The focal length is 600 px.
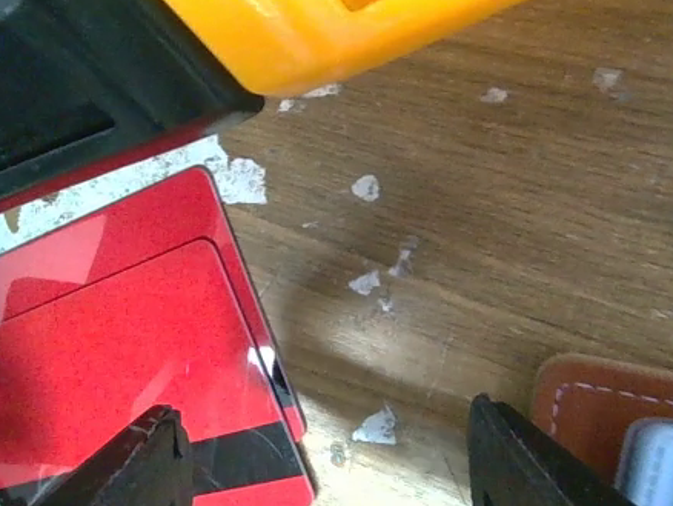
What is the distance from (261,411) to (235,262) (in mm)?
29

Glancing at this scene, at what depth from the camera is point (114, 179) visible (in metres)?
0.12

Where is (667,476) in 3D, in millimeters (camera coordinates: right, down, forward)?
(44, 29, 80)

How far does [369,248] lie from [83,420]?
0.256 feet

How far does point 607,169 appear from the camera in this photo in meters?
0.09

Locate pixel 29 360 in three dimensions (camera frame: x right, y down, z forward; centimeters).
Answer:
(-6.9, 2.4, 13.4)

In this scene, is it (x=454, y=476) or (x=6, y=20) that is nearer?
(x=6, y=20)

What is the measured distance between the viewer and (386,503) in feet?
0.36

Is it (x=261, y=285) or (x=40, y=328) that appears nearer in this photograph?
(x=261, y=285)

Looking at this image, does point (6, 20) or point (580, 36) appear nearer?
point (6, 20)

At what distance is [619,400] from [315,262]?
0.05 metres

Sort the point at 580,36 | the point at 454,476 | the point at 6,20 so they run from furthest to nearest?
1. the point at 454,476
2. the point at 580,36
3. the point at 6,20

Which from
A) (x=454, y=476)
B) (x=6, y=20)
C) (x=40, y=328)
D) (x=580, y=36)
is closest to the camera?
(x=6, y=20)

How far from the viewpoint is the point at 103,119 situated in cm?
7.2

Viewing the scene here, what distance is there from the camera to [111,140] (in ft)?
0.24

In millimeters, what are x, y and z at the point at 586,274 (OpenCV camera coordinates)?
(37, 3, 89)

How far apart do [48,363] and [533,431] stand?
0.10 metres

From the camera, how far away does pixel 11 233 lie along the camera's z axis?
12.9 cm

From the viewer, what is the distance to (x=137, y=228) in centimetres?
11.7

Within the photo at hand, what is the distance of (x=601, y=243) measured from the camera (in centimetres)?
8.8

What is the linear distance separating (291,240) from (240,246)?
0.01 metres

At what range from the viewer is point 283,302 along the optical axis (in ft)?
0.36
